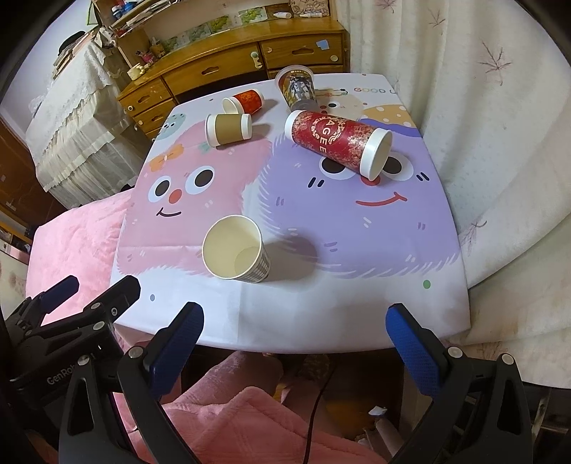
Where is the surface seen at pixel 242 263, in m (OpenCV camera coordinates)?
(-0.074, 0.026, 0.317)

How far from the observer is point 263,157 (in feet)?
1.271

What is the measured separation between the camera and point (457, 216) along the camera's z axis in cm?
30.2

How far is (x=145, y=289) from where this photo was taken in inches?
13.17

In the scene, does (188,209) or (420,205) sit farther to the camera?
(188,209)

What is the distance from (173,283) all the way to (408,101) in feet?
2.056

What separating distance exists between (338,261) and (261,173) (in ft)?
0.675

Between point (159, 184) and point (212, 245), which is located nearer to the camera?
point (212, 245)

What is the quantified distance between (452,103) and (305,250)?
34.4 cm

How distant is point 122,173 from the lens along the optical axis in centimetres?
115.6

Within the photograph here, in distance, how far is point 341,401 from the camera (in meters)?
0.774

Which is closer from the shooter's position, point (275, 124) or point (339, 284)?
point (339, 284)

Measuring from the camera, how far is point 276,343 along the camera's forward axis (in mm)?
276

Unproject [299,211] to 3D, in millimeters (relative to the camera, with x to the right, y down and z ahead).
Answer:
(11, -53, 336)

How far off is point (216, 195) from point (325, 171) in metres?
0.198

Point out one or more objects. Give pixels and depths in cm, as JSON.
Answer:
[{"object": "tall red cup", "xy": [339, 144], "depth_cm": 29.4}, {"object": "printed cup", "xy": [297, 87], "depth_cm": 36.5}, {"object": "brown cup", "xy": [229, 129], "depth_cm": 37.1}, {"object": "small red cup", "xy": [243, 101], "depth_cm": 39.2}]

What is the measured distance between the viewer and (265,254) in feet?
0.878

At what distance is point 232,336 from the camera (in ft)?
0.941
